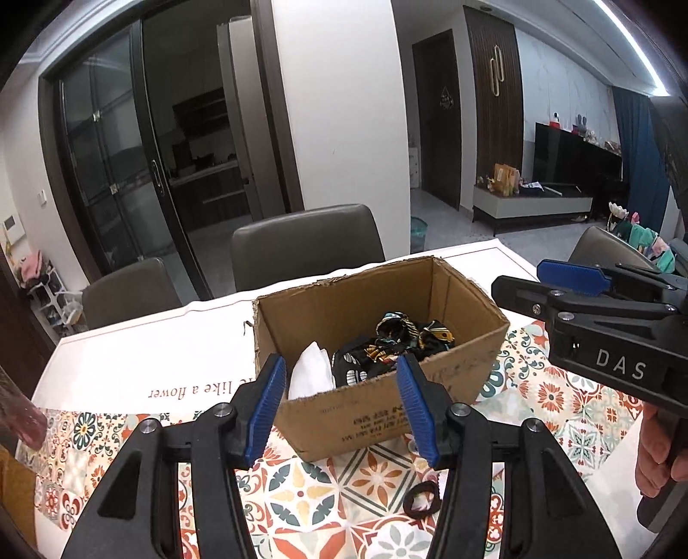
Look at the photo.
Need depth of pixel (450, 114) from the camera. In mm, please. ~2211 millimeters
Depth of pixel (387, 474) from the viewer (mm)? ~247 millimeters
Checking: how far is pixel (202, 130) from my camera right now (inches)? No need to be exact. ~99 inches
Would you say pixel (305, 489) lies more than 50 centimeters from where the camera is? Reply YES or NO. NO
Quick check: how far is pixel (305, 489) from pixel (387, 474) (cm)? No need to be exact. ~10 centimeters
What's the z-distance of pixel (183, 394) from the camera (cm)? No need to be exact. ~36 centimeters
